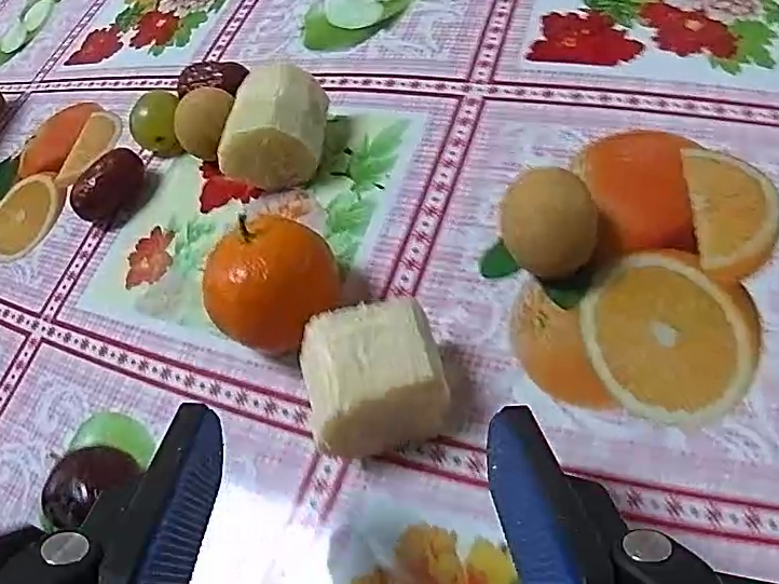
If this photo were mirrored top-to-bottom, would the tan round fruit at (x=546, y=222) appear on the left or right of the pale cut fruit chunk?
right
To turn away from the tan round fruit at (x=546, y=222), should the wrist camera pan right or left?
left
